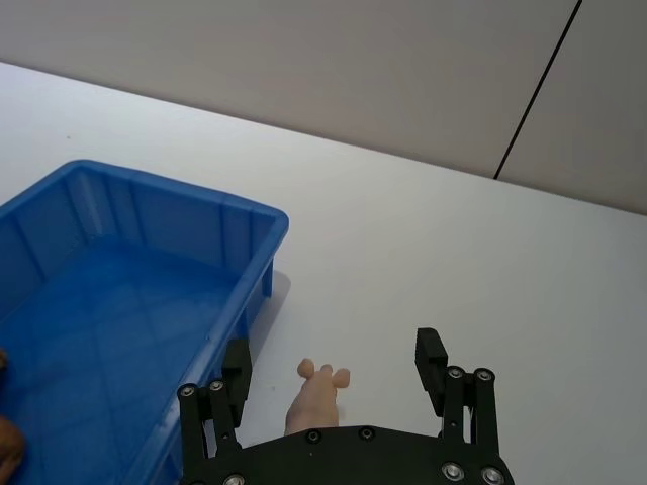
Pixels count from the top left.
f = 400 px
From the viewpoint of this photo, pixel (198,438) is 0.127 m away.
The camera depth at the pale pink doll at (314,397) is 0.218 m.
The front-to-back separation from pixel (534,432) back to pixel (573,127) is 0.185 m.
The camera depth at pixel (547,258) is 0.403 m.
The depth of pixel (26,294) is 0.283 m.
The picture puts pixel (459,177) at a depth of 0.503 m.
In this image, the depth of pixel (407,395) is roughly 0.276 m.
